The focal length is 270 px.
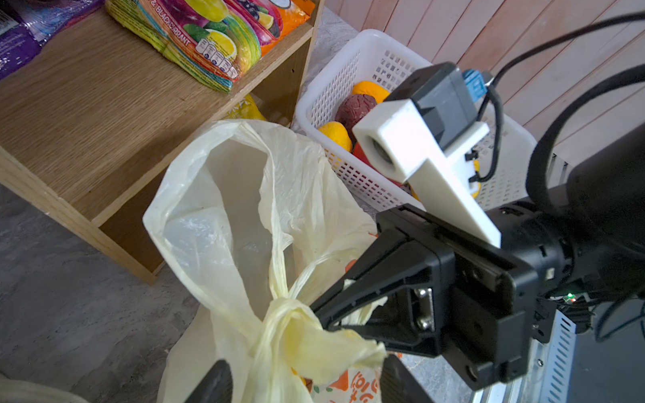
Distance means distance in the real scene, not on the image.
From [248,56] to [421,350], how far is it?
10.53 inches

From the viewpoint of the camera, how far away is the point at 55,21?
225 millimetres

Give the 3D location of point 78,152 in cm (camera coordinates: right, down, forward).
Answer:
(-18.5, -3.5, 19.5)

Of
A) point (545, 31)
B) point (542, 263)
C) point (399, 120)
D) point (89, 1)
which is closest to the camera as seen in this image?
point (399, 120)

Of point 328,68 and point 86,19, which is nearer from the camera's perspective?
point 86,19

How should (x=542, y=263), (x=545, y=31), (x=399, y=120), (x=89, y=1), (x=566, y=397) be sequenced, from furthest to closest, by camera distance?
1. (x=545, y=31)
2. (x=566, y=397)
3. (x=89, y=1)
4. (x=542, y=263)
5. (x=399, y=120)

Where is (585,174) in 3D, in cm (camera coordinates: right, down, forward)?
(14.1, -1.3, 15.6)

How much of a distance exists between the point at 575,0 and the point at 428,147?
62.5cm

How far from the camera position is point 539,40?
0.571 m

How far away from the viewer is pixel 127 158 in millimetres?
204

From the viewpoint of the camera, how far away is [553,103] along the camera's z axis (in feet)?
2.018

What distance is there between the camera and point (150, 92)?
0.235 m

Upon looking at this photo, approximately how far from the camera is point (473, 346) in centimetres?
14.5

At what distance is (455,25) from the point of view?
2.059 ft

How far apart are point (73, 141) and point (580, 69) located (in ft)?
2.604

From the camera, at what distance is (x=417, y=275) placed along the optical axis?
5.81 inches

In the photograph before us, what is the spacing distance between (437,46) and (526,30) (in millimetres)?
165

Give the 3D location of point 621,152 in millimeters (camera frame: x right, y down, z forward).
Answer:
(145, -22, 143)

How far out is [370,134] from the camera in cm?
13.1

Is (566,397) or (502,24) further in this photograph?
(502,24)

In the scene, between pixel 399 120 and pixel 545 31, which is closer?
pixel 399 120

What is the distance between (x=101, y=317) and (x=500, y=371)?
1.251 ft

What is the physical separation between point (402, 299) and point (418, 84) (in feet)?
0.360
